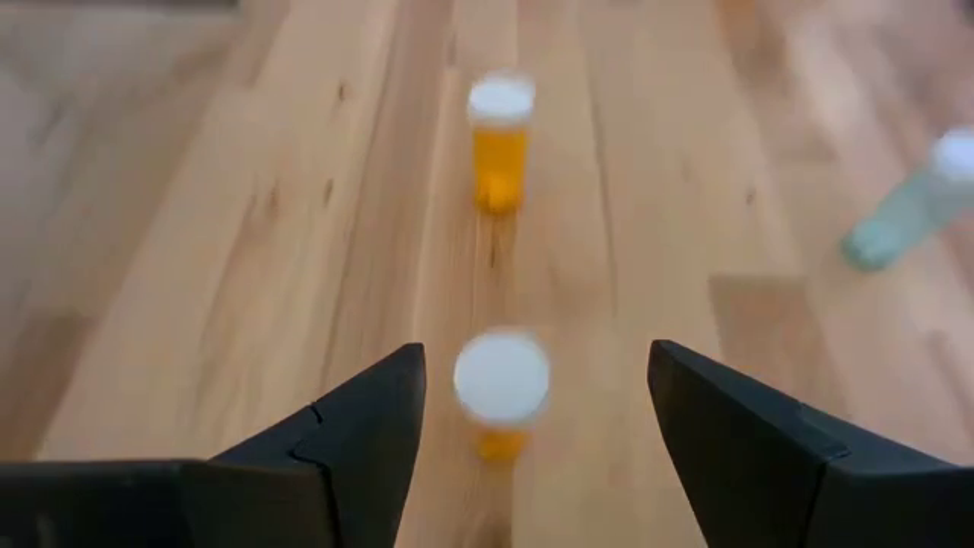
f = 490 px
Input: Reading the picture as a north-up map, is the carried bottle at (921, 206) further south than the small orange medicine bottle at (502, 92)?
Output: yes
Input: In top-left-origin pixel coordinates, is the y of the carried bottle at (921, 206) minus the y of the small orange medicine bottle at (502, 92) positive or negative?
Output: positive
Input: Suppose the picture is rotated 270 degrees clockwise. Is the carried bottle at (921, 206) then in the bottom or top half?
Output: top
Input: To put a marker next to the small orange medicine bottle at (502, 92) on the side nearest the carried bottle at (921, 206), should it go on the right or left of the small orange medicine bottle at (502, 92) in the photo?
Output: right
